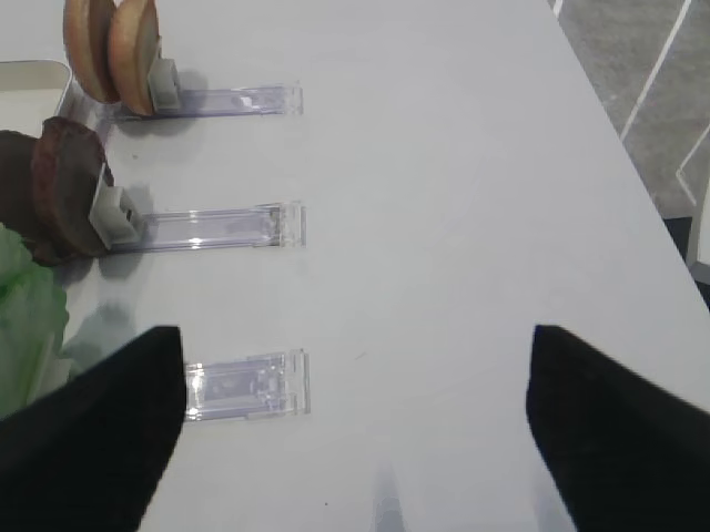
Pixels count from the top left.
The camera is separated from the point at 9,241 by 275 millimetres.
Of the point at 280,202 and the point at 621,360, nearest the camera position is the point at 621,360.
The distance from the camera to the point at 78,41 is 398 millimetres.
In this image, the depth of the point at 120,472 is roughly 92 millimetres.
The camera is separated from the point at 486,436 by 315 millimetres.
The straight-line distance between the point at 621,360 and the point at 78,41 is 435 millimetres.
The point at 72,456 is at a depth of 77 millimetres.
